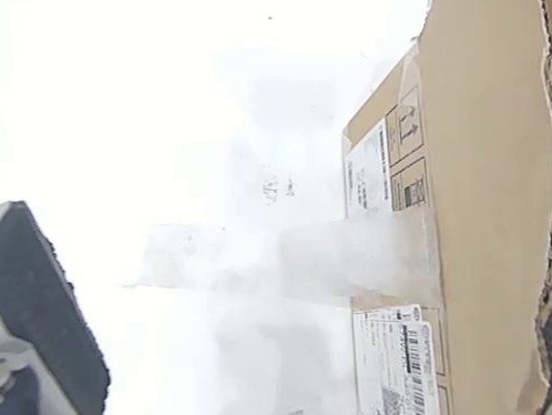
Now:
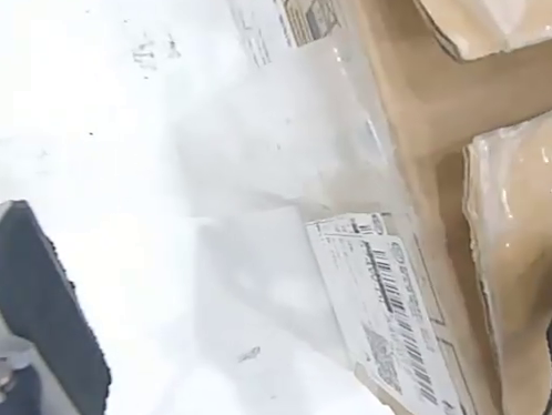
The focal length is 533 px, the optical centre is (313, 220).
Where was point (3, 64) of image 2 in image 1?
[179, 178]
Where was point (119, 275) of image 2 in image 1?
[218, 335]
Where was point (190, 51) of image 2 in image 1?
[300, 194]
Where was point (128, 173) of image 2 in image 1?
[241, 266]
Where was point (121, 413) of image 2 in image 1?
out of view
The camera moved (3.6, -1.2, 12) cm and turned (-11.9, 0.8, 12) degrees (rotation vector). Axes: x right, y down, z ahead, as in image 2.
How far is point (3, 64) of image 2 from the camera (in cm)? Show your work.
In image 1: (179, 178)
Lens distortion: too large to triangulate
Estimated depth ≈ 25.5 cm
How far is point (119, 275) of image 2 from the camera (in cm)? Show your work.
In image 1: (218, 335)
Lens distortion: small
With the camera's turn undone = (218, 335) rotated by (11.9, -0.8, -12) degrees = (227, 241)
Disparity in x = 227 - 119 = 108 px
Pixels from centre = 227 - 313 = -86 px
Depth = (focal length · move right - pixels from centre · move ahead) / disparity = (533 · 3.6 - (-86) · 12) / 108 = (1918.8 - (-1032)) / 108 = 2950.8 / 108 = 27.3 cm
